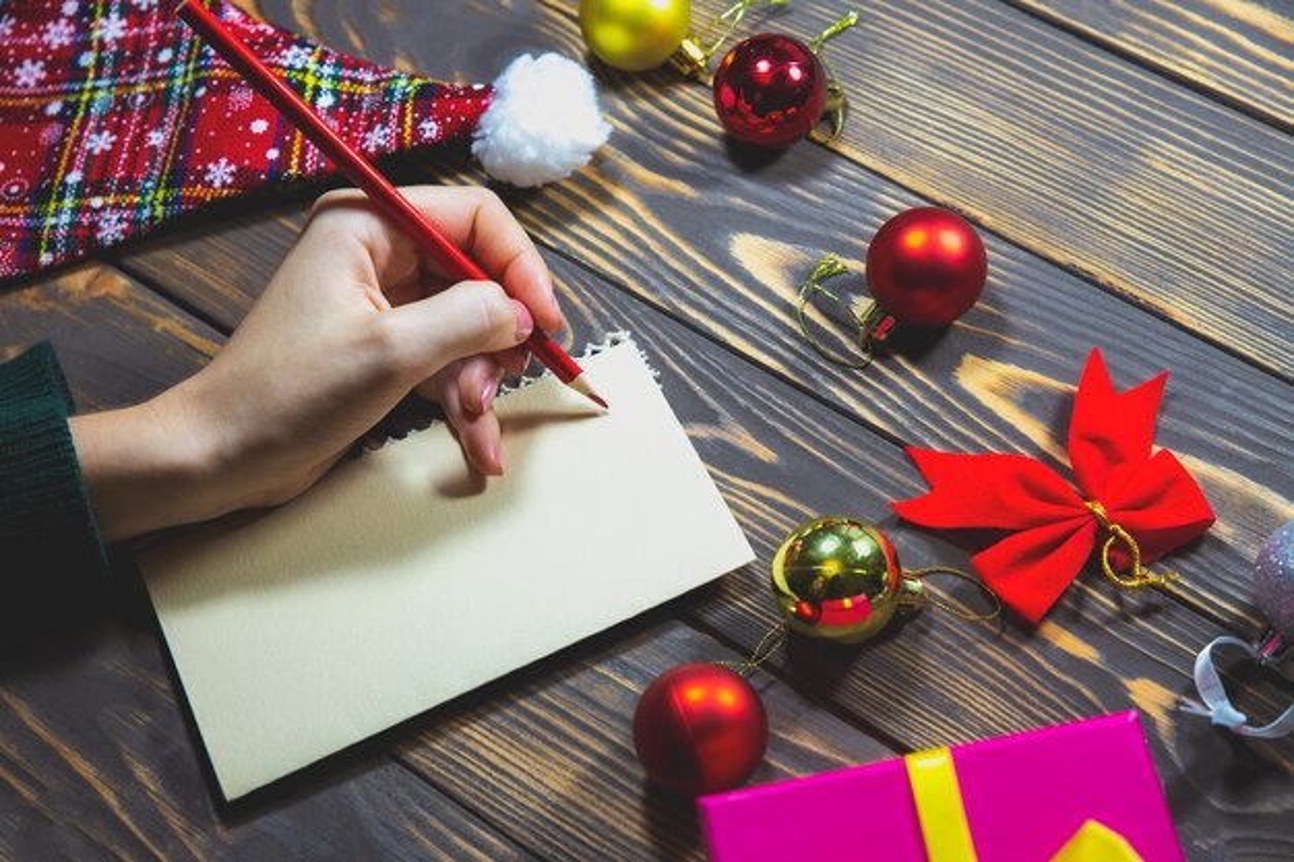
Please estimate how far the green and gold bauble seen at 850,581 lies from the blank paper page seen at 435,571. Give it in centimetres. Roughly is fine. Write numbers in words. Ten centimetres
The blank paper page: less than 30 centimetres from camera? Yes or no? No
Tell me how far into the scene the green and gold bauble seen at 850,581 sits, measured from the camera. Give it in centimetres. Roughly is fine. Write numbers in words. Forty-five centimetres
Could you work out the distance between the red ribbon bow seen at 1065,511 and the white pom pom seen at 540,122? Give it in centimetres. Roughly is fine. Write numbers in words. Seventeen centimetres
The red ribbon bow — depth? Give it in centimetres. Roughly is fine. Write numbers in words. Forty-eight centimetres
